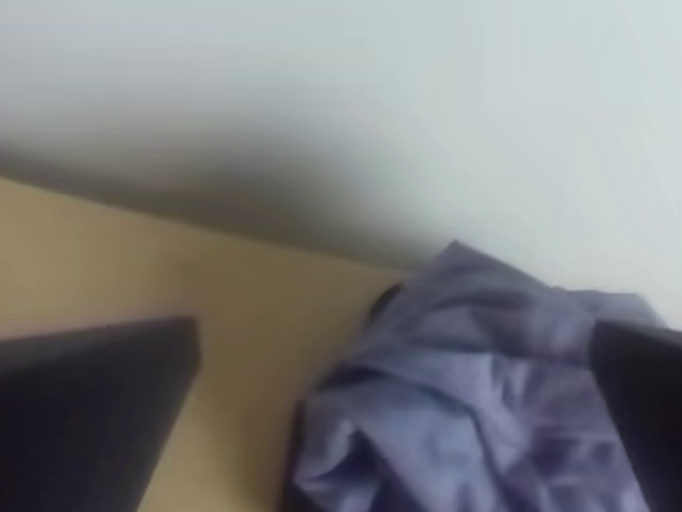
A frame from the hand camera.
- How far are point (446, 96) and point (253, 279) from each other? I need it in mm.
- About 225 mm.
- Tell me the distance from the viewpoint to point (591, 85). I need it in mm.
- About 495 mm.
- Identify whichever of point (57, 323) and point (68, 123) lies farther from the camera.
- Point (68, 123).
